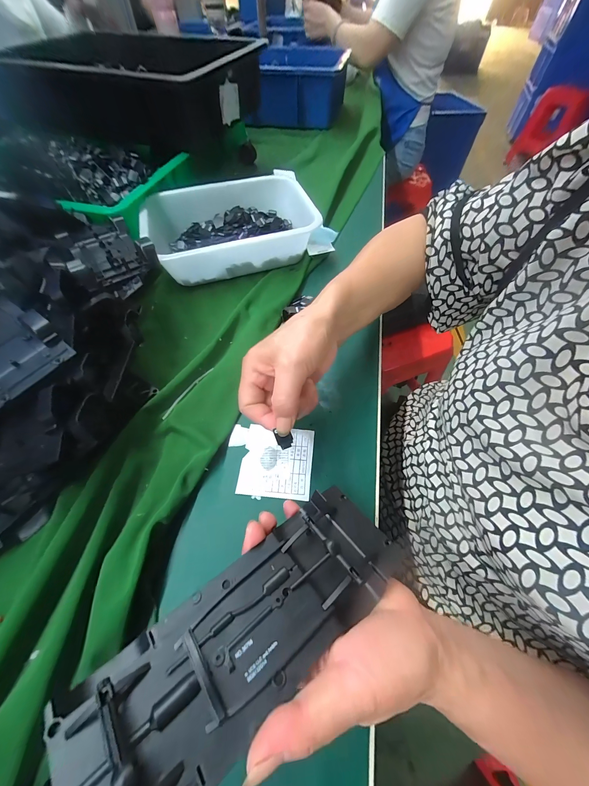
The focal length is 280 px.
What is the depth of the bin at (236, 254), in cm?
42.9
